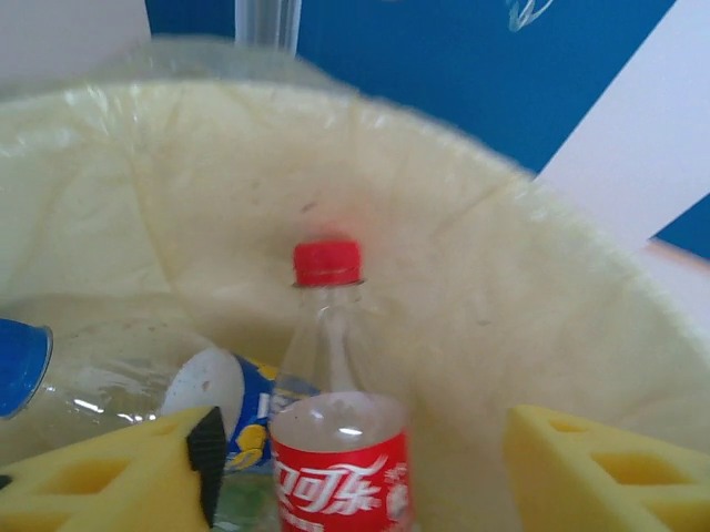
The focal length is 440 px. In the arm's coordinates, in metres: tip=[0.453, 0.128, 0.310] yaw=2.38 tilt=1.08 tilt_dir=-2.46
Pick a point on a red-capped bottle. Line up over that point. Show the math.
Red-capped bottle: at (338, 432)
Going straight down, the gripper lands at: (307, 491)
Gap right in the picture ≈ 0.010 m
Gap up in the picture ≈ 0.020 m
Picture right, in the arm's axes = (cos(yaw), sin(yaw)) = (cos(2.38), sin(2.38)) = (-0.724, 0.690)
Picture up, in the arm's axes = (-sin(yaw), cos(yaw)) = (-0.690, -0.724)
Move = gap right · picture right + gap up · picture up = 0.010 · (-0.724, 0.690) + 0.020 · (-0.690, -0.724) = (-0.021, -0.008) m
Goal = tip + move = (0.453, 0.128) + (-0.021, -0.008) = (0.432, 0.120) m
Distance to move = √((-0.021)² + (-0.008)²) = 0.022 m
Lined up already (within 0.02 m)? 0.022 ≥ 0.02, so no
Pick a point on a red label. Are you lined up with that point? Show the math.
Red label: at (356, 490)
Going straight down, the gripper lands at: (307, 491)
Gap right in the picture ≈ 0.019 m
Gap up in the picture ≈ 0.000 m
Picture right, in the arm's axes = (cos(yaw), sin(yaw)) = (cos(2.38), sin(2.38)) = (-0.724, 0.690)
Picture up, in the arm's axes = (-sin(yaw), cos(yaw)) = (-0.690, -0.724)
Move = gap right · picture right + gap up · picture up = 0.019 · (-0.724, 0.690) + 0.000 · (-0.690, -0.724) = (-0.014, 0.013) m
Goal = tip + move = (0.453, 0.128) + (-0.014, 0.013) = (0.439, 0.141) m
Distance to move = √((-0.014)² + 0.013²) = 0.019 m
Lined up (within 0.02 m)? 0.019 < 0.02, so yes
